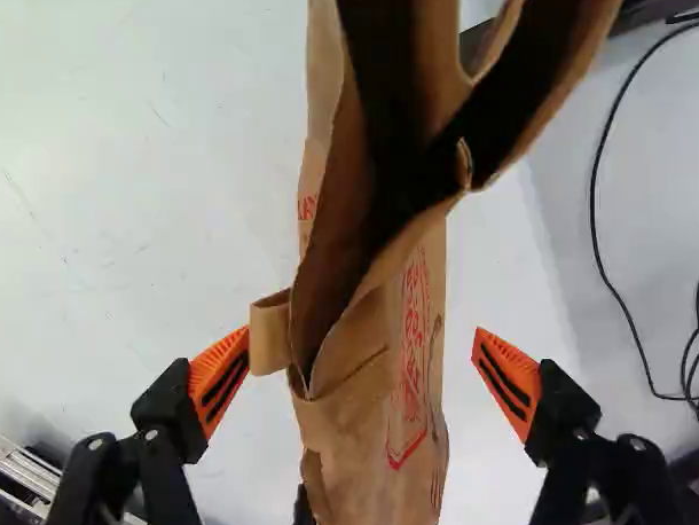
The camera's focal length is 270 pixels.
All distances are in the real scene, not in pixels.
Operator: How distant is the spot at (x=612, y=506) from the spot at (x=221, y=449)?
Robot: 0.507m.
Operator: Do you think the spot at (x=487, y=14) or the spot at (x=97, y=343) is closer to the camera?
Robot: The spot at (x=487, y=14).
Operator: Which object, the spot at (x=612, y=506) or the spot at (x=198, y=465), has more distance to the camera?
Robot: The spot at (x=198, y=465).
